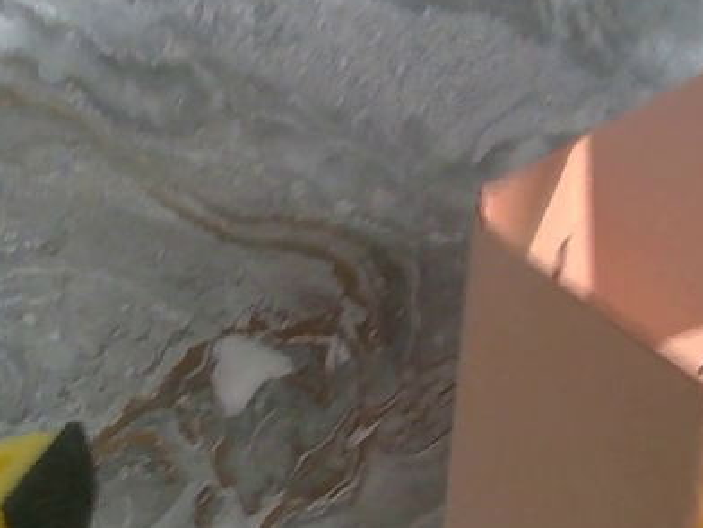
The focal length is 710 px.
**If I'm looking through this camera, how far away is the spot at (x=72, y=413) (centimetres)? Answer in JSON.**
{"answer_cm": 15.7}

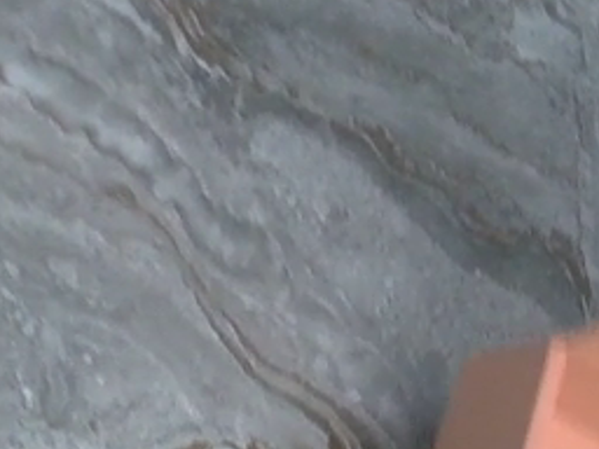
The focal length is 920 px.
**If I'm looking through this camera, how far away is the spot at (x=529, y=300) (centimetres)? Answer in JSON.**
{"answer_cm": 37.3}

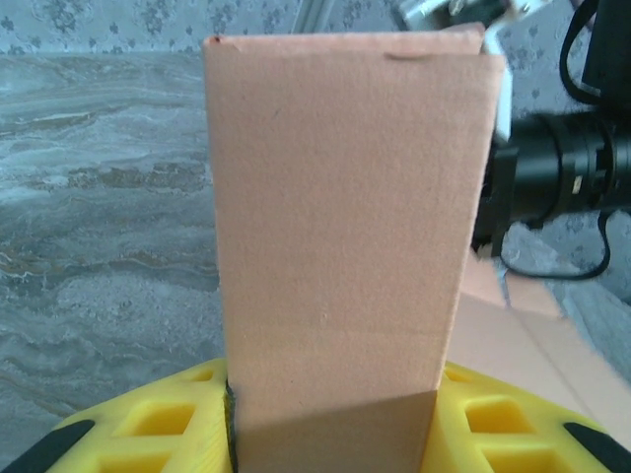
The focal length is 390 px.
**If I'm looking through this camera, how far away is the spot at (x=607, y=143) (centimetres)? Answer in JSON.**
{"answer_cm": 18.9}

